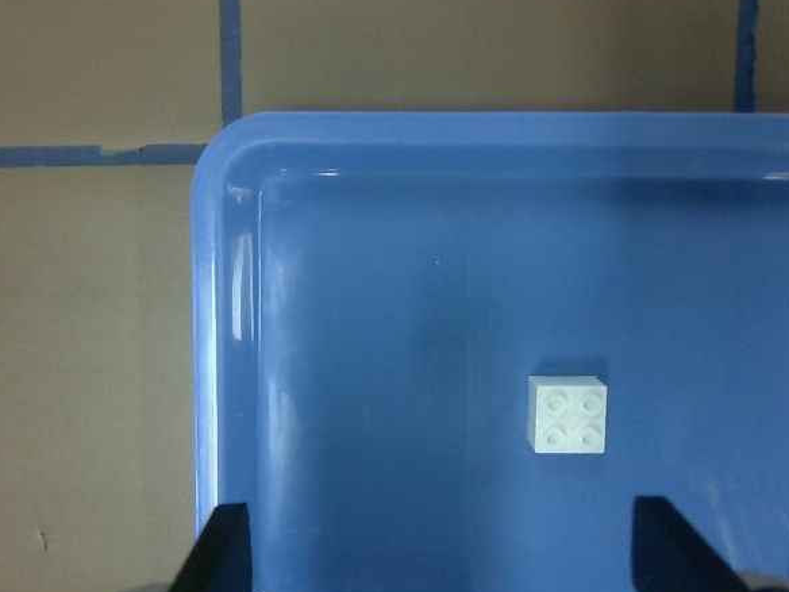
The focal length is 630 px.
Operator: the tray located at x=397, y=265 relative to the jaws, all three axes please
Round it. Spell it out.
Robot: One centimetre to the left; five centimetres up; fifteen centimetres forward.
